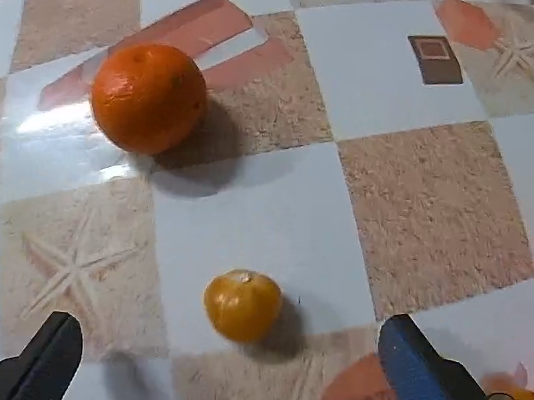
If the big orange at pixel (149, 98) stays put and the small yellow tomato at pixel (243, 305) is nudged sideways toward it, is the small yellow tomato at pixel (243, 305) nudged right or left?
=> Left
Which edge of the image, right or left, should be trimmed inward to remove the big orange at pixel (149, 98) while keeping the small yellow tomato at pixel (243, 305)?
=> Left
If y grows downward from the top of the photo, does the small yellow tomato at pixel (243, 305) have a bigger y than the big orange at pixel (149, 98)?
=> Yes
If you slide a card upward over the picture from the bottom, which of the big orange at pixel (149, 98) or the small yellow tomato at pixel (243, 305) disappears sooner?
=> The small yellow tomato
